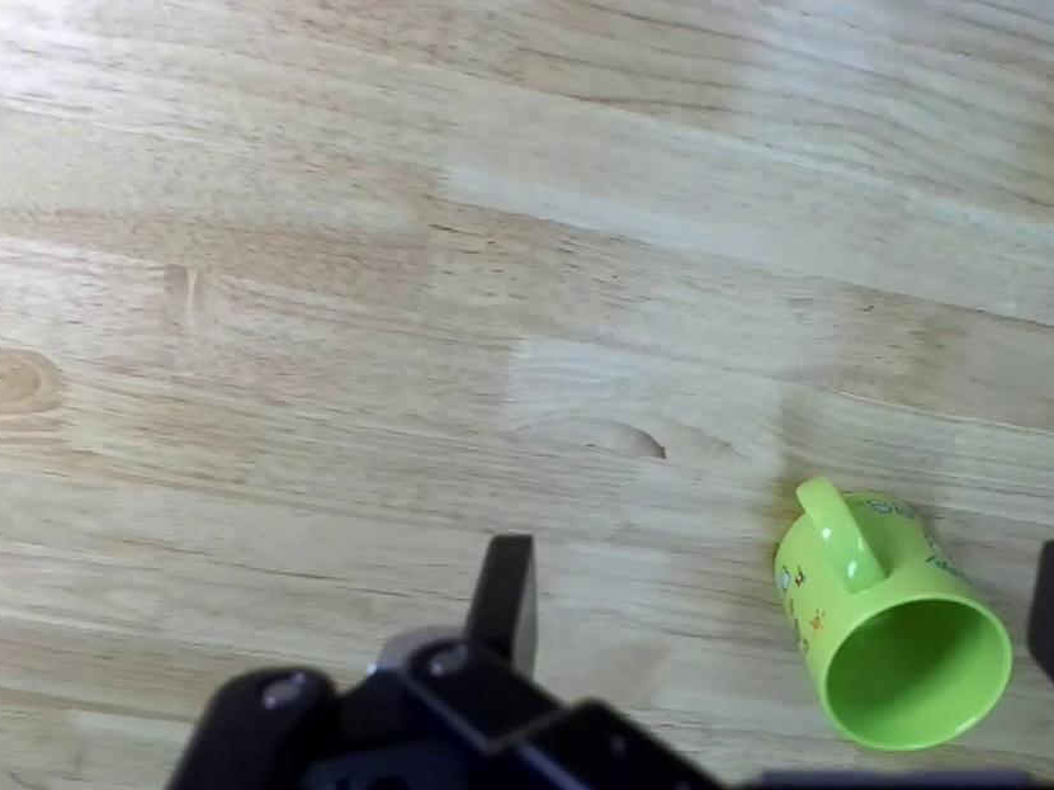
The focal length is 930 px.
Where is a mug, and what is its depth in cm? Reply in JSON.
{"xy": [899, 635], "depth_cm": 47.9}
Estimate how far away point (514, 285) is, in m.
0.415
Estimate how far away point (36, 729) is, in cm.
50.3
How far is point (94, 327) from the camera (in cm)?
41.0
